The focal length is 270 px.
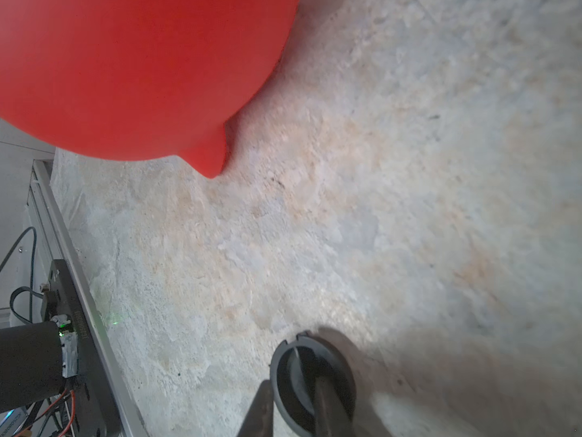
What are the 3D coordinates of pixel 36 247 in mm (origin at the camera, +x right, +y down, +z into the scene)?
(-360, 39, 386)

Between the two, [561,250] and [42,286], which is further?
[42,286]

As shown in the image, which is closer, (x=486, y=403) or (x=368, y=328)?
(x=486, y=403)

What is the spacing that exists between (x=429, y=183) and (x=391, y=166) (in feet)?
0.043

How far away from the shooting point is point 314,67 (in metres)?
0.112

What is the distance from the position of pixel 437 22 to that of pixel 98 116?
0.102 m

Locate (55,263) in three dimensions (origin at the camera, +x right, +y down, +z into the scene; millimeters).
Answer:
(-258, 46, 298)

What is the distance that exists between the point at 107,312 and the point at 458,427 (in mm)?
259

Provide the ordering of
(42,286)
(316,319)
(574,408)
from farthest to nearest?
(42,286), (316,319), (574,408)

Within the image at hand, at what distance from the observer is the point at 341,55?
0.342 feet

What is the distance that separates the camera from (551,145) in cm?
6.6

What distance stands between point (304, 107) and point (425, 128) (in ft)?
0.160

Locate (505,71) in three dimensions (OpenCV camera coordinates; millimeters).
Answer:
(56, -36, 73)

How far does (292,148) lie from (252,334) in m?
0.080

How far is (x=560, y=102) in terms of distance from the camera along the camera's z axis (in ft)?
0.216

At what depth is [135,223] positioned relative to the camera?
0.205 m

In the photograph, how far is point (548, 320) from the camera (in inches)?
2.48

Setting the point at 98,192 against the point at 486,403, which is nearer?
the point at 486,403

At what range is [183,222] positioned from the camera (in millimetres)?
165

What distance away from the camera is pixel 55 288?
0.291m

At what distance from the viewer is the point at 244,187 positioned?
0.436 feet

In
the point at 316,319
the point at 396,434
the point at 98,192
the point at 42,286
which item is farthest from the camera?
the point at 42,286

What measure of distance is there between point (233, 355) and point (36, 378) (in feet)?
0.670
